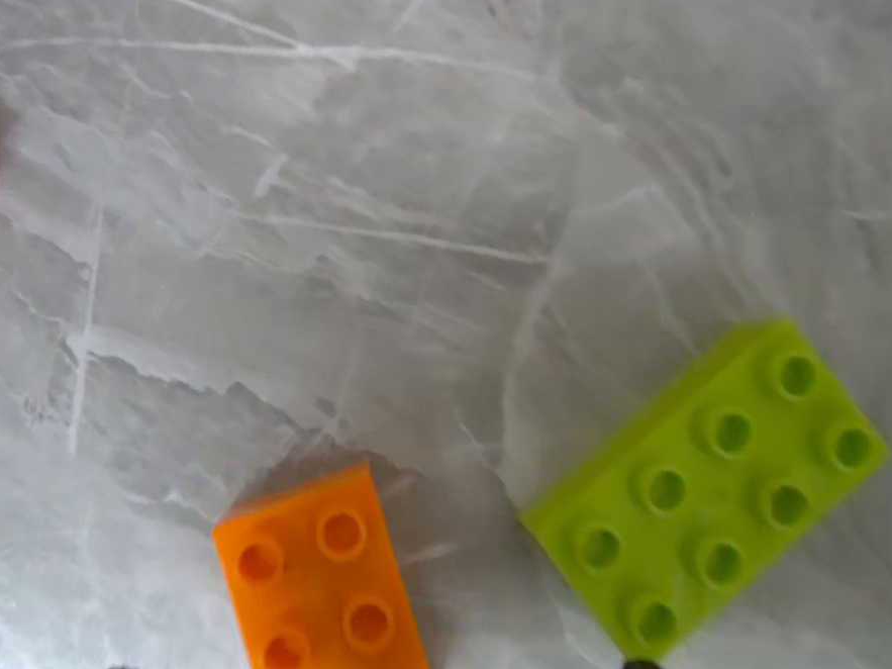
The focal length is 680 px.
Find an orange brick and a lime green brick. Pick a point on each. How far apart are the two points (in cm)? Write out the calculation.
Orange brick: pixel (318, 590), depth ≈ 13.0 cm
Lime green brick: pixel (682, 510), depth ≈ 12.9 cm
Difference across the image ≈ 7.0 cm
Depth difference = 13.0 - 12.9 = 0.1 cm
Total distance = sqrt(difference across the image^2 + depth difference^2) = sqrt(7.0^2 + 0.1^2) = 7.0 cm
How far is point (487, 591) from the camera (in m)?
0.149
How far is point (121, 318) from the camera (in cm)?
15.0
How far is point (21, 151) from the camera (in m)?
0.152
